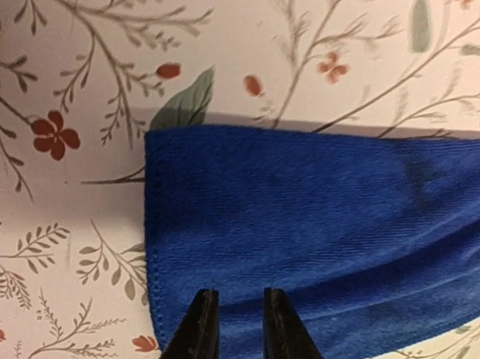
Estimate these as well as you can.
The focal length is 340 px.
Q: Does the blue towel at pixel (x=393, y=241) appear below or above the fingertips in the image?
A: above
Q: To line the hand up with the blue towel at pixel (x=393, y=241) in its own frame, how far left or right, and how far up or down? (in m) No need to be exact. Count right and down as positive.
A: (0.07, 0.02)
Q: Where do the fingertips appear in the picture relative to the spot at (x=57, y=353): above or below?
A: above
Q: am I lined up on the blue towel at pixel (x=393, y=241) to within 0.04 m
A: no
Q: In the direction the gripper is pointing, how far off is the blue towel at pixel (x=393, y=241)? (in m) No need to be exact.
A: 0.05
